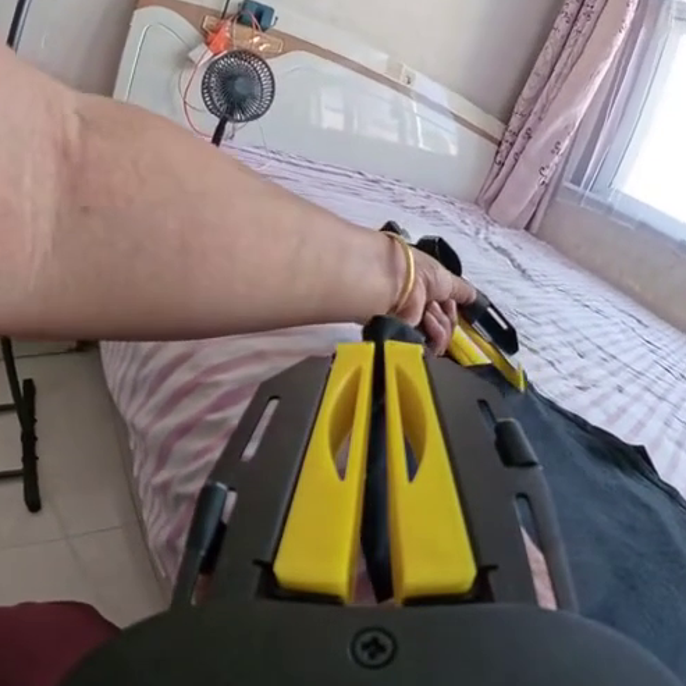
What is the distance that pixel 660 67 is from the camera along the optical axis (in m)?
2.10

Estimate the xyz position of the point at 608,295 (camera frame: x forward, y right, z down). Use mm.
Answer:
(1981, 1572, -288)

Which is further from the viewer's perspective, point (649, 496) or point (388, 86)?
point (388, 86)

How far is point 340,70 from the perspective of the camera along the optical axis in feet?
6.36

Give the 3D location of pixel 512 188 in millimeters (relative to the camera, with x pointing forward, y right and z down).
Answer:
(2815, 1349, -1250)

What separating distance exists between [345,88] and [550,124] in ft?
5.48

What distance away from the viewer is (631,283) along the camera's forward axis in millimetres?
2400

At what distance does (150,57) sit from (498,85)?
258.1 centimetres

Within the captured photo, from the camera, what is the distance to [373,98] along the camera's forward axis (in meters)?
2.14

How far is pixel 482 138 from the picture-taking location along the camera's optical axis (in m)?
2.77

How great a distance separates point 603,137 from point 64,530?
4035mm

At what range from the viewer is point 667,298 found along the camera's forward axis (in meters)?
2.19

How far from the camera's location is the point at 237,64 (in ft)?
3.70

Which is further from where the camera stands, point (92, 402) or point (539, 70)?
point (539, 70)

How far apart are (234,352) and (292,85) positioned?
1941mm

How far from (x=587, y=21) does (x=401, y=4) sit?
63.97 inches

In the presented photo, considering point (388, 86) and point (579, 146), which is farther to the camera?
point (579, 146)

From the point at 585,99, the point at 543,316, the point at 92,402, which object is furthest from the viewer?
the point at 585,99

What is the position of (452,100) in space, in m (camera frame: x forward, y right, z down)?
(2.459, 0.772, -1.764)

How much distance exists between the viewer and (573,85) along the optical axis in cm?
230.4

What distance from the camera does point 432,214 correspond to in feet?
6.65

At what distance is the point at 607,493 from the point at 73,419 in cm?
165.5

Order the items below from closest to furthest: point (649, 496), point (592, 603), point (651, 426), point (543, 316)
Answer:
1. point (592, 603)
2. point (649, 496)
3. point (651, 426)
4. point (543, 316)
